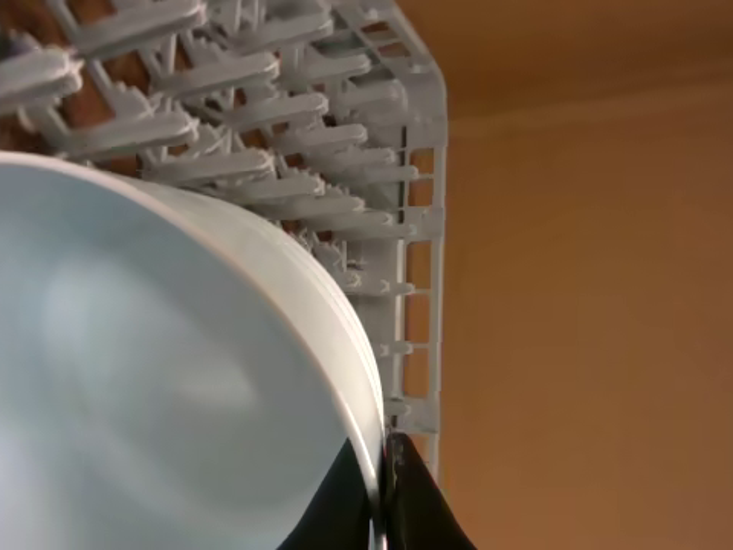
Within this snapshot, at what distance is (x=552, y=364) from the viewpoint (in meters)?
0.584

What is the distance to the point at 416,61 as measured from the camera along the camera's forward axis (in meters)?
0.459

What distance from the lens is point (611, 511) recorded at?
54.0 cm

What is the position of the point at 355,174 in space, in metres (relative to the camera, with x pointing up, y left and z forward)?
(0.090, 0.010, 0.448)

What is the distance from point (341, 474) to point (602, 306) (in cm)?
56.8

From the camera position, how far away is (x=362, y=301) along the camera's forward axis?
50.3 cm

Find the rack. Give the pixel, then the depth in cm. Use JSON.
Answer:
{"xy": [348, 199], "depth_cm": 35.7}

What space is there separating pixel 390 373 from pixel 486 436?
200 millimetres

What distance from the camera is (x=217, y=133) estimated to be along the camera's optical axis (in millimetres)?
319

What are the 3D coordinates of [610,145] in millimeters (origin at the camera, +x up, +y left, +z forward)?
(154, -291, 582)

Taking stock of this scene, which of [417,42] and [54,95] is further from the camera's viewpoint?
[417,42]

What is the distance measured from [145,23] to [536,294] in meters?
0.506

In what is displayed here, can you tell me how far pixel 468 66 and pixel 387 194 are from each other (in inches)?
7.44

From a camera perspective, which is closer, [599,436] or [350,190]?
[350,190]

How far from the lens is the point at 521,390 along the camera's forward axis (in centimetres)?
59.6

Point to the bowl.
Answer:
[92,352]

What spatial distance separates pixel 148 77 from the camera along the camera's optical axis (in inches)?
11.48

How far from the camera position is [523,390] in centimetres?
59.5
